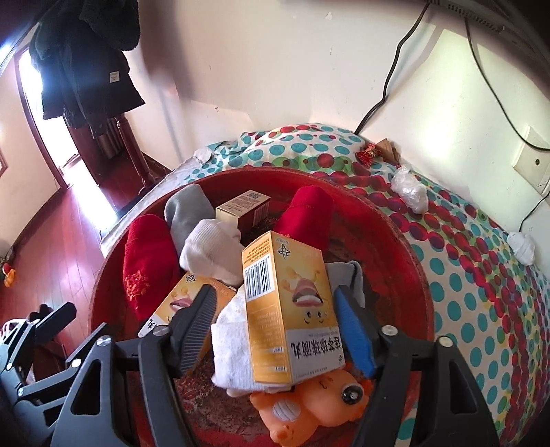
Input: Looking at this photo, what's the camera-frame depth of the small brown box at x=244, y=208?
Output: Approx. 21.8 cm.
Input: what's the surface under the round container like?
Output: it's a table covered with a white cloth that has teal and red dots.
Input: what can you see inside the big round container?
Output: there are a few small boxes, some rolled-up red, grey and white socks or cloths, and an orange toy.
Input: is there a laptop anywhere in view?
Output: no, there isn't one
